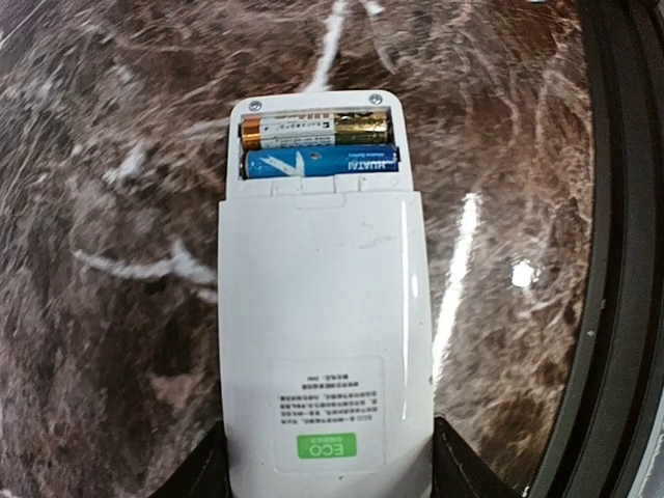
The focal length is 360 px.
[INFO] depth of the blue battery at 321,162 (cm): 9.6
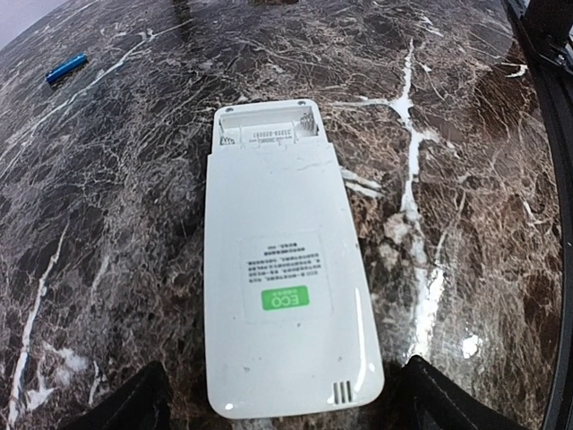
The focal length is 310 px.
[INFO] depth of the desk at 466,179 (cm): 13.7
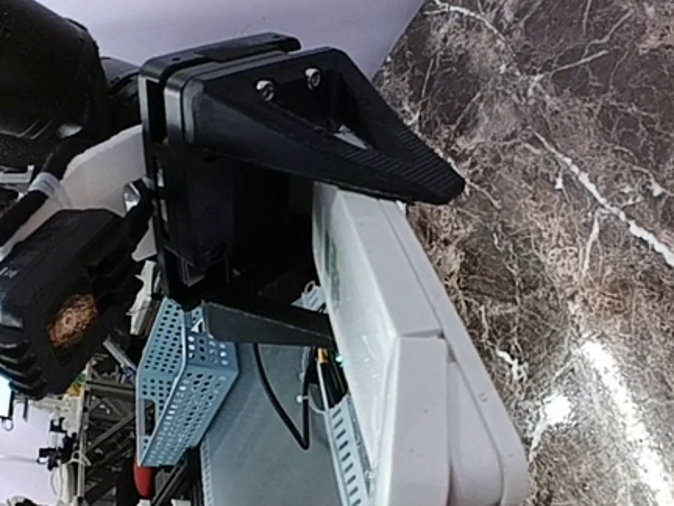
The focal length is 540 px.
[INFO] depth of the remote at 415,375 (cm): 9.5
